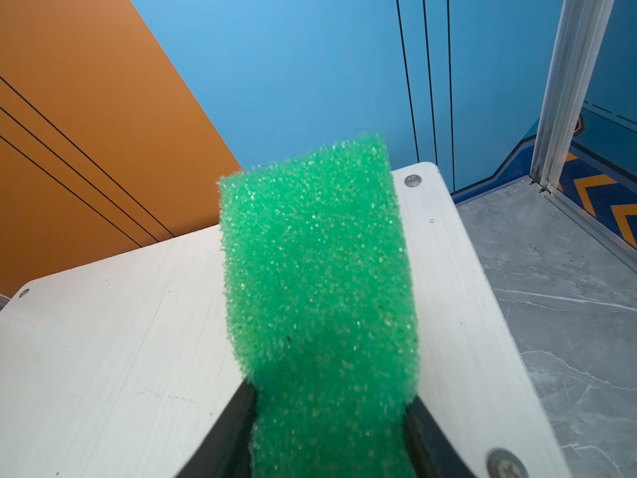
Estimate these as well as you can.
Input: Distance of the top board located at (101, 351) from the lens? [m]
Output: It's about 0.222 meters away.
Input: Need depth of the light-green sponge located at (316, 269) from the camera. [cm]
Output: 8.7 centimeters from the camera.
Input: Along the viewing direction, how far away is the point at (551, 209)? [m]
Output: The depth is 0.511 meters.
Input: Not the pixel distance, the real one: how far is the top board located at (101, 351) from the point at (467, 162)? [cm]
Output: Just about 64.5 centimeters.
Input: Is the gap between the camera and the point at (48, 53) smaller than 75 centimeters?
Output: Yes
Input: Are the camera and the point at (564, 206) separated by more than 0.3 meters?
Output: Yes
